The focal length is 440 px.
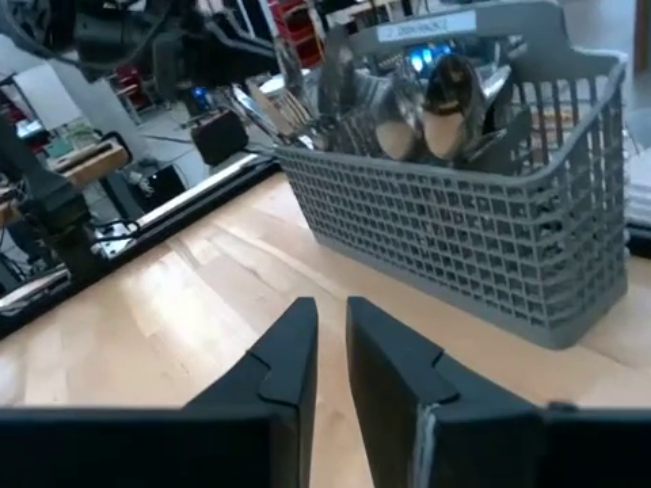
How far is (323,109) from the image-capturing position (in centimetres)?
41.3

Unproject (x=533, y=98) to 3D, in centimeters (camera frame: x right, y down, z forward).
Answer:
(13.5, -9.5, 29.5)

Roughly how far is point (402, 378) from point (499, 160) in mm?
253

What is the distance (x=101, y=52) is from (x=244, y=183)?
15.39 inches

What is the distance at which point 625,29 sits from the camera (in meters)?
3.214

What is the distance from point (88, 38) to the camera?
40.7cm

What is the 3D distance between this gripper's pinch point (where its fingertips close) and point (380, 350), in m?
0.030

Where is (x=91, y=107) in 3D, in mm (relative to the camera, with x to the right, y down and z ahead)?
(-1576, -919, 2834)

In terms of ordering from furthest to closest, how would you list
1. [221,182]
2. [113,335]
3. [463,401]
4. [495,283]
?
[221,182] → [113,335] → [495,283] → [463,401]

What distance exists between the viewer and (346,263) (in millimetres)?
465

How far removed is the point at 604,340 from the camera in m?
0.290

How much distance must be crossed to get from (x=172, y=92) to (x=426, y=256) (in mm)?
253

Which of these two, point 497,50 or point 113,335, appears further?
point 113,335

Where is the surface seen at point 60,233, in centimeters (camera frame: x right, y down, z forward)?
(-40.3, -1.5, 63.6)

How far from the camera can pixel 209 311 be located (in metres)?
0.479

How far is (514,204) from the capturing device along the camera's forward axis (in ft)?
0.831

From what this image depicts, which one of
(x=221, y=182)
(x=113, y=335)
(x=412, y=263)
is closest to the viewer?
(x=412, y=263)

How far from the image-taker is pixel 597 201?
0.269 meters

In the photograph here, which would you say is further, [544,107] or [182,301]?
[182,301]

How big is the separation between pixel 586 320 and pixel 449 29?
22.4 cm

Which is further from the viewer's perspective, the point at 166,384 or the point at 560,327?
the point at 166,384

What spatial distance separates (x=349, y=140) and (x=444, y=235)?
111 millimetres

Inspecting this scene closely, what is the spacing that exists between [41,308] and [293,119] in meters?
0.510

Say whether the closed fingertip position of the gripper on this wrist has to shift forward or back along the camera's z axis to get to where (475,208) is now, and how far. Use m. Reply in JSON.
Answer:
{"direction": "forward", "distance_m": 0.167}

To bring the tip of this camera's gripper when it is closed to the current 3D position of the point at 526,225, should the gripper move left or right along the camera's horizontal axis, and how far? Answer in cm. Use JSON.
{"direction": "right", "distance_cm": 11.0}

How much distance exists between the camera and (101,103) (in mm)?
2923

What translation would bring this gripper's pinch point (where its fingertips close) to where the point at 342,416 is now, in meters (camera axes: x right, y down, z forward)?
(0.009, 0.102, 0.197)
